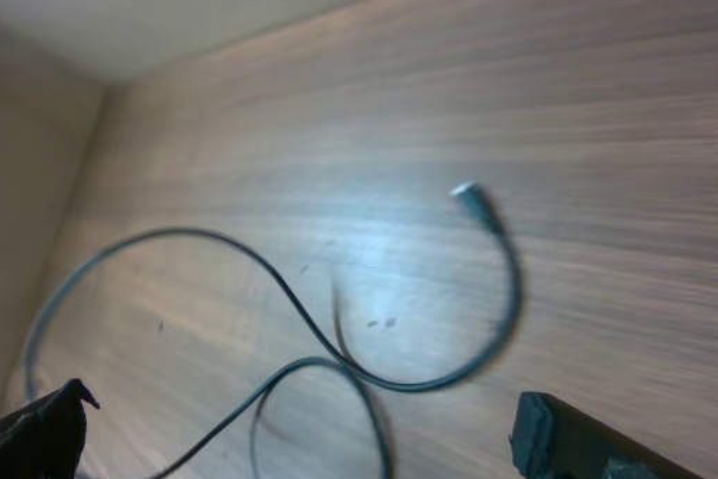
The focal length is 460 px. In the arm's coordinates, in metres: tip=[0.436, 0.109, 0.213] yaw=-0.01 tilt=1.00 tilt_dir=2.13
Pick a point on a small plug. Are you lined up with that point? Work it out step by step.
Small plug: at (470, 193)
Where the gripper would land if lowered vertically: (558, 418)
Offset right in the picture ~ -0.033 m
Offset up in the picture ~ 0.153 m
Picture right, in the arm's axes = (cos(yaw), sin(yaw)) = (cos(-0.01), sin(-0.01)) = (1.000, -0.010)
Picture up, in the arm's axes = (-sin(yaw), cos(yaw)) = (0.010, 1.000)
Move = offset right * picture right + offset up * picture up = -0.033 * (1.000, -0.010) + 0.153 * (0.010, 1.000) = (-0.031, 0.153) m
Goal = tip + move = (0.436, 0.109) + (-0.031, 0.153) = (0.405, 0.262) m
Distance to move = sqrt((-0.031)**2 + 0.153**2) = 0.156 m
Lined up (within 0.02 m)? 0.156 >= 0.02, so no
